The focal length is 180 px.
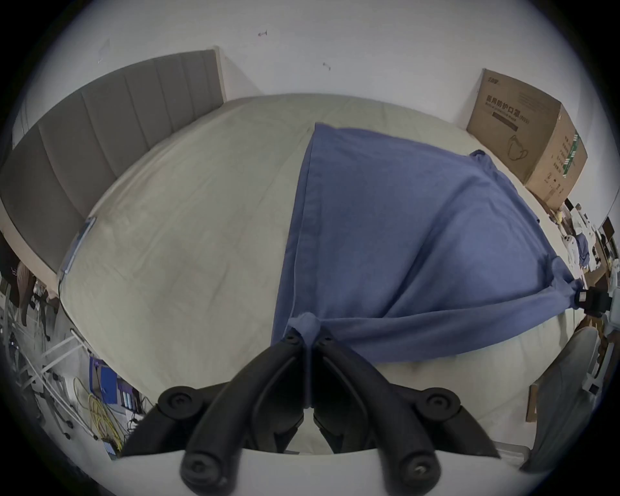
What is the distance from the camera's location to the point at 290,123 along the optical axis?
38.8 centimetres

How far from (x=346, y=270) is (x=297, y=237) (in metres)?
0.057

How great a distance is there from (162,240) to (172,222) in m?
0.030

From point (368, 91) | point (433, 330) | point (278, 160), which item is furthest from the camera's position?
point (368, 91)

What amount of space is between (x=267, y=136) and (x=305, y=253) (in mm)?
310

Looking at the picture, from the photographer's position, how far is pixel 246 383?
54 millimetres

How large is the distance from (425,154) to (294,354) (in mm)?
439

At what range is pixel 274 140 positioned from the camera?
320 millimetres

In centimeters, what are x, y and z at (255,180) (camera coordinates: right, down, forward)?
(-7.7, -9.6, 23.8)

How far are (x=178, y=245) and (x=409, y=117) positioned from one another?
0.855 metres

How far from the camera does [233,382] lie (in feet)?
0.175

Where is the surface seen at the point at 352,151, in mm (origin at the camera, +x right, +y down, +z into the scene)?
(75, -172, 291)

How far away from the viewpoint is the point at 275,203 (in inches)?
8.19

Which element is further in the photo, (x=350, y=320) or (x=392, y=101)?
(x=392, y=101)

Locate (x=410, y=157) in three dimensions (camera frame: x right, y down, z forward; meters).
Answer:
(0.199, -0.182, 0.300)

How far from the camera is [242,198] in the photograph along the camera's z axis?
8.48 inches

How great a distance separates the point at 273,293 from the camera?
145 mm

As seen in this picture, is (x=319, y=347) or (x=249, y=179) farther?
(x=249, y=179)

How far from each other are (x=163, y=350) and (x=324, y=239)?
182mm

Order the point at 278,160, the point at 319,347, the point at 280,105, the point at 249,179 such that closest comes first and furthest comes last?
the point at 319,347, the point at 249,179, the point at 278,160, the point at 280,105

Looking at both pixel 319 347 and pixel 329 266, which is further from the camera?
pixel 329 266

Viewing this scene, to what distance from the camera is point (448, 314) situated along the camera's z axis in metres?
0.115

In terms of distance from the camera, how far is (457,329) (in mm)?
109
